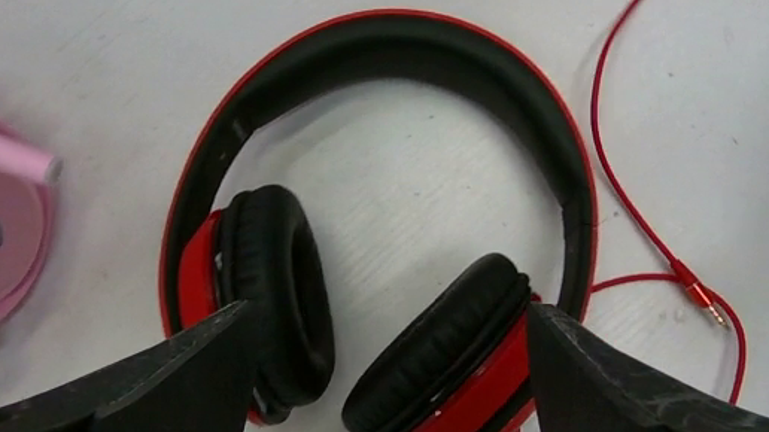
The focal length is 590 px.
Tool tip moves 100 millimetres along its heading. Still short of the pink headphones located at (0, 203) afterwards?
no
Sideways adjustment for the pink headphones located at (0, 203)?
left: 6.4 inches
